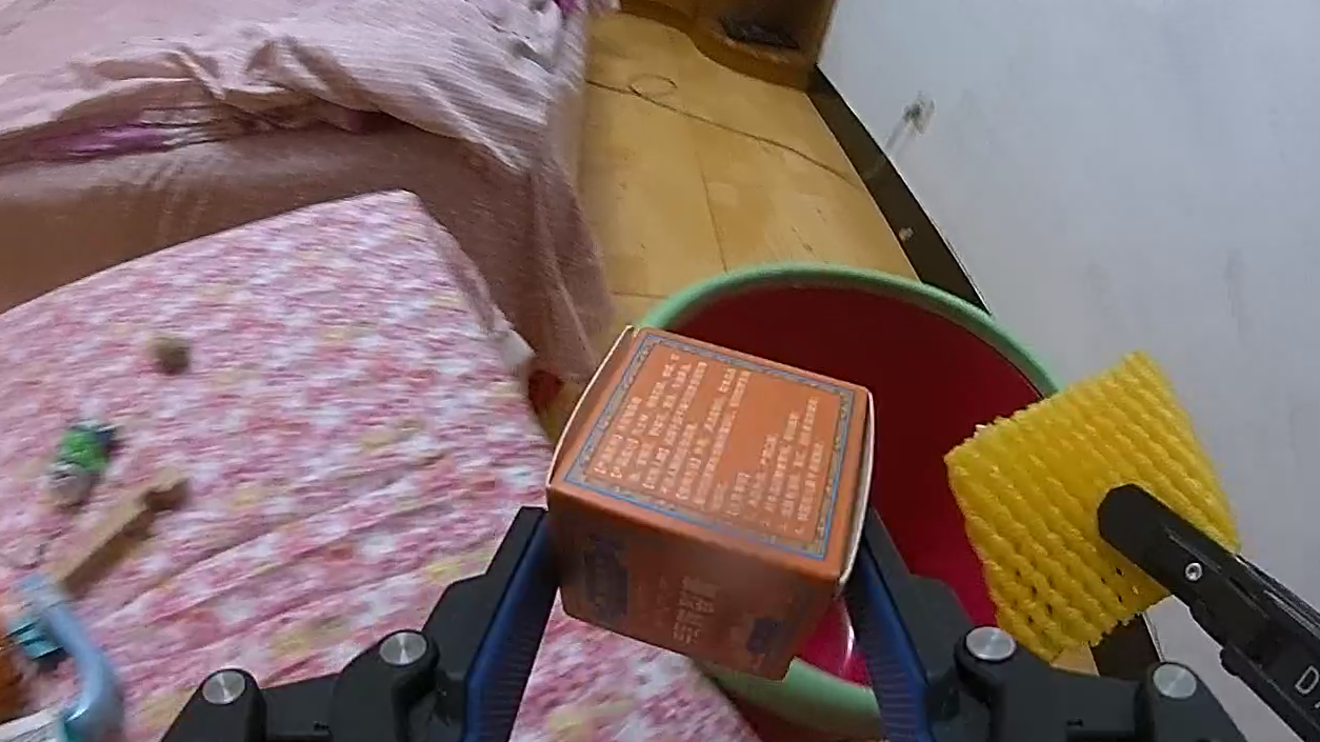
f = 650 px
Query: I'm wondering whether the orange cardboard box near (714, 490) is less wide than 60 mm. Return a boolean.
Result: True
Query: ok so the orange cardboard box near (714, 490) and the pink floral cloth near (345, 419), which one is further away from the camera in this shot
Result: The pink floral cloth, it's more distant.
